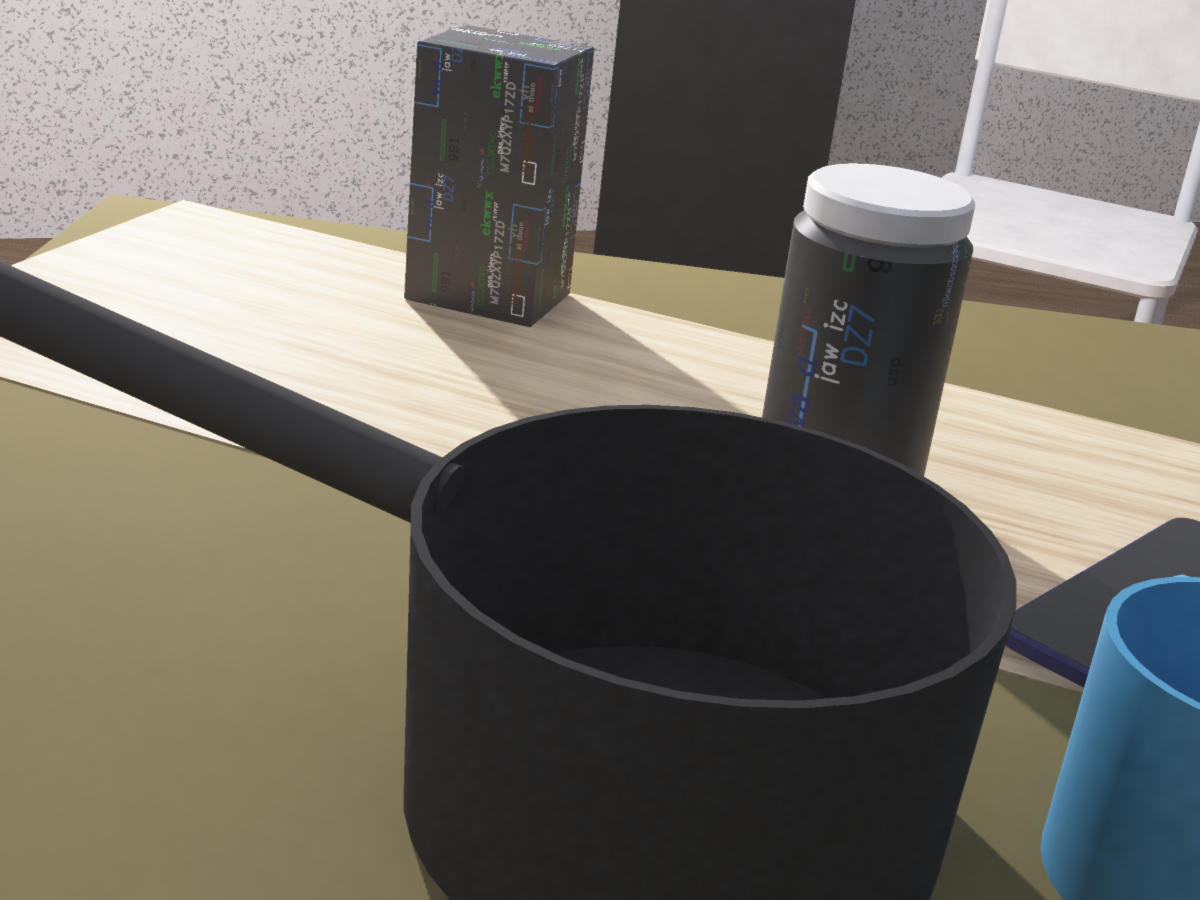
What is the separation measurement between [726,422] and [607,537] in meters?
0.057

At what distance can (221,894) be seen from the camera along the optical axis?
0.421 meters

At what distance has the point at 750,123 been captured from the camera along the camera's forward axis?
3197 millimetres

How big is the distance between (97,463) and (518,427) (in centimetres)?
23.5

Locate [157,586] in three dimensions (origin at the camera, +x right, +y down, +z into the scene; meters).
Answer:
(-0.159, 0.049, 0.556)

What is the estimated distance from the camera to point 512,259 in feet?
2.648

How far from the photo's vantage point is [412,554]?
0.417 metres

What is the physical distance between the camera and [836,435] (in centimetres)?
63.3

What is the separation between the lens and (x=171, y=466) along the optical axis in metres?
0.640

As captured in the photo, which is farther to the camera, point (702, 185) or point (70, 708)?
point (702, 185)

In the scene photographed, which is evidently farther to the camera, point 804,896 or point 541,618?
point 541,618

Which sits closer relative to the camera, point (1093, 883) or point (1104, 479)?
point (1093, 883)

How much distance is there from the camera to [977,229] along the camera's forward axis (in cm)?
245.7

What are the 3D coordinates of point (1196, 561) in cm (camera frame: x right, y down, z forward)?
(24.6, 4.6, 63.8)

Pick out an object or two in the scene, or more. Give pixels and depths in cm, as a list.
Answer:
- jar (871, 307): 60.8 cm
- pot (647, 597): 53.8 cm

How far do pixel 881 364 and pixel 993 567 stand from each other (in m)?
0.187

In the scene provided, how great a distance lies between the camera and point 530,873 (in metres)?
0.399

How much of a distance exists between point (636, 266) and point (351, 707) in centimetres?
48.1
